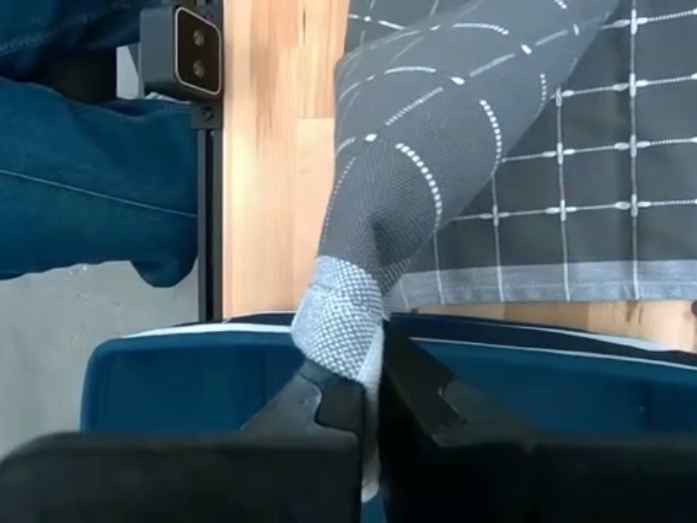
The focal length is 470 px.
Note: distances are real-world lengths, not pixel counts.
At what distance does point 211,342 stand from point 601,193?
21.4 cm

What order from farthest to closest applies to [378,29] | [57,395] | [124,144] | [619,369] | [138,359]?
[57,395], [124,144], [378,29], [138,359], [619,369]

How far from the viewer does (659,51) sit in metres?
0.242

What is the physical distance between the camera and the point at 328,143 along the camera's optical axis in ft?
0.969

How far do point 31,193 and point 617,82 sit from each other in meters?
0.475

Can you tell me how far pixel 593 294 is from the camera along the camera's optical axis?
26.5cm

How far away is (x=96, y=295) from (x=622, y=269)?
4.129 ft

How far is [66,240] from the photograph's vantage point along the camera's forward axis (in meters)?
0.449

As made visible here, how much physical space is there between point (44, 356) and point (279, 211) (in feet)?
4.349

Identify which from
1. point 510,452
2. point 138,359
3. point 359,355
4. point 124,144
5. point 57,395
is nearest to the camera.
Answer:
point 510,452

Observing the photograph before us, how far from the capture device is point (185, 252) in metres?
0.475

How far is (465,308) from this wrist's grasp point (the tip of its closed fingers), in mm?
187

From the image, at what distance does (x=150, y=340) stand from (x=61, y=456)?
0.177m

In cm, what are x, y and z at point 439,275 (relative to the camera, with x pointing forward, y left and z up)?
(28.6, -5.4, -0.8)

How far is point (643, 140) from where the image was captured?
24.9 centimetres

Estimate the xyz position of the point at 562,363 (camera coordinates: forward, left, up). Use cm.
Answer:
(16.2, -7.2, -3.4)

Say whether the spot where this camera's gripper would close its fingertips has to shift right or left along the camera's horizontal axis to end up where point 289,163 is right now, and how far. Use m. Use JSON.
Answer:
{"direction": "left", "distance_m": 0.042}

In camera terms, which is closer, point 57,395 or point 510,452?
point 510,452

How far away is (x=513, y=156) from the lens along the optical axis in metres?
0.266

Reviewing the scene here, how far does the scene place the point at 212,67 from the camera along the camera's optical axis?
0.957 ft

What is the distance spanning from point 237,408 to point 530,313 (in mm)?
186

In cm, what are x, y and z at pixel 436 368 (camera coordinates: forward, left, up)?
(7.7, -1.4, -1.7)

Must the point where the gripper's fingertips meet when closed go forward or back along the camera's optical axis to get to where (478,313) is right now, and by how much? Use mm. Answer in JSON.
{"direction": "forward", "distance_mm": 173}

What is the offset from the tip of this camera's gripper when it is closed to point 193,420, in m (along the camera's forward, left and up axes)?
(0.147, 0.090, -0.071)

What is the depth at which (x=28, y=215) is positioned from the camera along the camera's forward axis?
0.430 metres

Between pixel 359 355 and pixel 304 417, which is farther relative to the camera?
pixel 359 355

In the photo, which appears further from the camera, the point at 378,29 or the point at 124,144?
the point at 124,144
